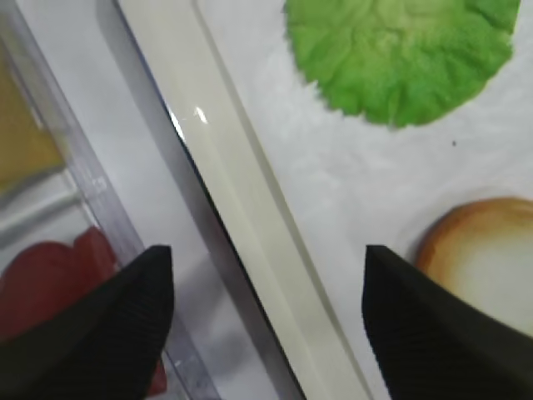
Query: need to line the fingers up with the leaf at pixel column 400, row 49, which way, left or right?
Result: Right
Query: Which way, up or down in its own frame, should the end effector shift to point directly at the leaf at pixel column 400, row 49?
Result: Up
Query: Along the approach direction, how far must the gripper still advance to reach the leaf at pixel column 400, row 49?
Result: 0.116 m
